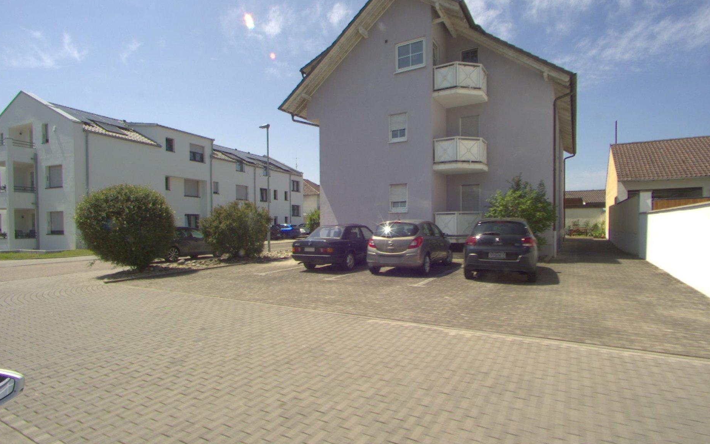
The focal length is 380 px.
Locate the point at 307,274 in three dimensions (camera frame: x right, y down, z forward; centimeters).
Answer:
(-136, 143, 1071)

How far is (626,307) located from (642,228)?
1013 cm

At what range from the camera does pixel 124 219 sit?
35.8 ft

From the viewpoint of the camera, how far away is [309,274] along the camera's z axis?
10.7 metres

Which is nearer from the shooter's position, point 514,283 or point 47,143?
point 514,283

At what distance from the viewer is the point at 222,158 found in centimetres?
3475

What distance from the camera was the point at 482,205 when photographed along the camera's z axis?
52.9 ft

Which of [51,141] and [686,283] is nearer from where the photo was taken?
[686,283]

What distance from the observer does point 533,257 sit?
28.0ft

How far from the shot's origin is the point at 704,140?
24071 mm

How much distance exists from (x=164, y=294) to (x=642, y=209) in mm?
16636

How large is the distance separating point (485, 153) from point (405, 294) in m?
10.3

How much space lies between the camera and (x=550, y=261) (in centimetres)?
1345

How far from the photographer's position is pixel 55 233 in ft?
80.6

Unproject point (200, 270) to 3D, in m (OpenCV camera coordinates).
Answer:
(-4.86, 1.48, 11.87)

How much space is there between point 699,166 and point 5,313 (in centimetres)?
2979

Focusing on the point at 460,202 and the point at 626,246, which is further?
the point at 626,246

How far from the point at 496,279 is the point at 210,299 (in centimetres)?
663

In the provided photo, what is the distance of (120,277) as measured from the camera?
10.4 meters

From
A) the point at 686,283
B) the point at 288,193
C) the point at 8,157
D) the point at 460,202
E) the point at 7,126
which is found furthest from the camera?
the point at 288,193

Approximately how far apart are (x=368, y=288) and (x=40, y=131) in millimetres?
27991

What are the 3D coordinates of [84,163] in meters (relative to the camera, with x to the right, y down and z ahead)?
(-17.14, -3.54, 24.09)

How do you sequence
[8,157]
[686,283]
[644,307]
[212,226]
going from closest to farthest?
1. [644,307]
2. [686,283]
3. [212,226]
4. [8,157]
